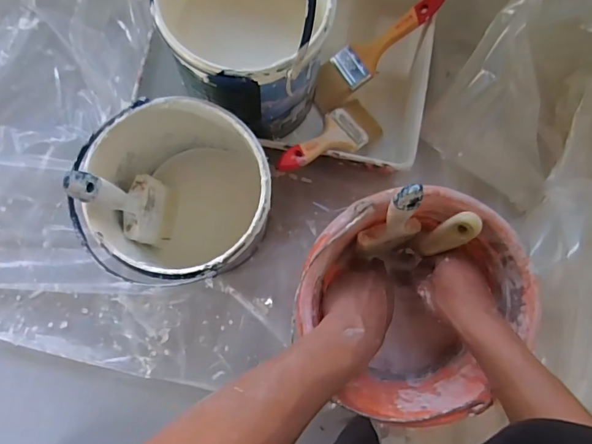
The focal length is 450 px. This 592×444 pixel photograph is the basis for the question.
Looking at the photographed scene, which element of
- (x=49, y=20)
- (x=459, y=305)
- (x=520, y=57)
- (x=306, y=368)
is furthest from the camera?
(x=49, y=20)

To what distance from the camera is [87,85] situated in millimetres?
650

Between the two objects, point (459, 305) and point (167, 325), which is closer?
point (459, 305)

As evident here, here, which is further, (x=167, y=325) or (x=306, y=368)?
(x=167, y=325)

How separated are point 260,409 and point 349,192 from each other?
14.81 inches

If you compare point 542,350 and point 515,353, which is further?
point 542,350

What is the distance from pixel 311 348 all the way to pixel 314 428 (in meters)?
0.257

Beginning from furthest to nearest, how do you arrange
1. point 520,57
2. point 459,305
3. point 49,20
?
point 49,20
point 520,57
point 459,305

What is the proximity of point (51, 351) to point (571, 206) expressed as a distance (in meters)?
0.657

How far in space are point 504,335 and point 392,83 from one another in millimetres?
393

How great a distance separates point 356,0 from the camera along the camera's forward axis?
63.1 cm

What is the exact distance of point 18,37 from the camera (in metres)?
0.650

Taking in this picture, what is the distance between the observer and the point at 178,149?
59.7 centimetres

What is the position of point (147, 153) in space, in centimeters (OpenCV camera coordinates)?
(-18.4, -8.5, 55.9)

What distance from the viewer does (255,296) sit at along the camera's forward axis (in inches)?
24.19

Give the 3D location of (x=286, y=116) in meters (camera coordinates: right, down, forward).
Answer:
(-0.012, -0.132, 0.568)

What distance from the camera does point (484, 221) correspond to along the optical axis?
0.486m

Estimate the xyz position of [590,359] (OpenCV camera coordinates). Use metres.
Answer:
(0.306, 0.143, 0.469)

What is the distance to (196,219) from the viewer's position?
0.621 metres

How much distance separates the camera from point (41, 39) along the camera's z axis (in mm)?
648

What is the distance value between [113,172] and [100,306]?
20.7 centimetres

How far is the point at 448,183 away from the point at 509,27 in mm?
209

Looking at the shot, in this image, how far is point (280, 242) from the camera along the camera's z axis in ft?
2.047
